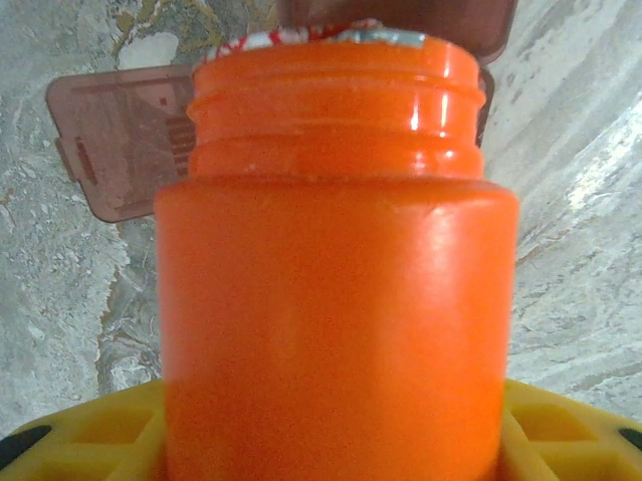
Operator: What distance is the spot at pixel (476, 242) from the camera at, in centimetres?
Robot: 5.2 centimetres
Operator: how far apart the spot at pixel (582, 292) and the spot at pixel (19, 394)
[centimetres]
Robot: 34.0 centimetres
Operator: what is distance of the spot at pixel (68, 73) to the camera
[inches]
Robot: 4.5 inches
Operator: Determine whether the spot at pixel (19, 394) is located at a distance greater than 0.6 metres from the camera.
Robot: no
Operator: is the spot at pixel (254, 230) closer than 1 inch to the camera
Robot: no
